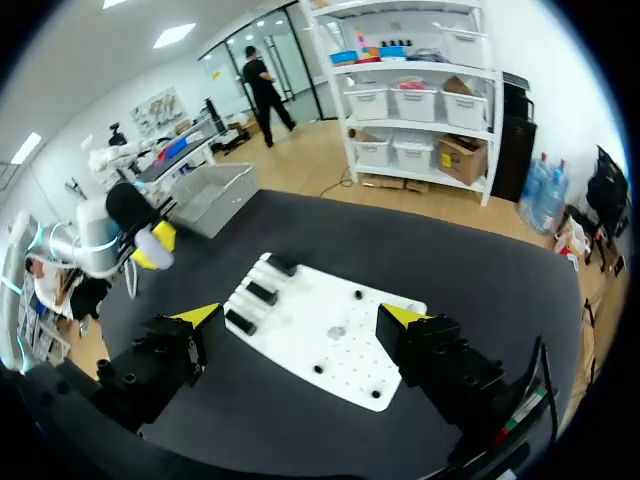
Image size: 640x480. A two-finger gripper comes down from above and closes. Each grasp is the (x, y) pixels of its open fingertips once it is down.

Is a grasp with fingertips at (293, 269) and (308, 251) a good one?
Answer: No

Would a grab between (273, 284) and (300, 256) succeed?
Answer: Yes

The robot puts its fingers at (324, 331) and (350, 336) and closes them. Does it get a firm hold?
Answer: Yes

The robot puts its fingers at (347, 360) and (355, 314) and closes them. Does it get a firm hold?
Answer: No

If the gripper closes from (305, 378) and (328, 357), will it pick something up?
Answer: Yes

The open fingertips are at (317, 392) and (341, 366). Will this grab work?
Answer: No

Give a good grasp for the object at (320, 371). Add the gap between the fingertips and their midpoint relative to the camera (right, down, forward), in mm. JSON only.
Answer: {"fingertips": [[308, 376], [329, 363]], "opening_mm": 32, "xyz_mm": [15, 174, 228]}

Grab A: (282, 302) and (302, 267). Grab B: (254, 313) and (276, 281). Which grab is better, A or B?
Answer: B

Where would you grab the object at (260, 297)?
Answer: [[258, 307], [271, 287]]

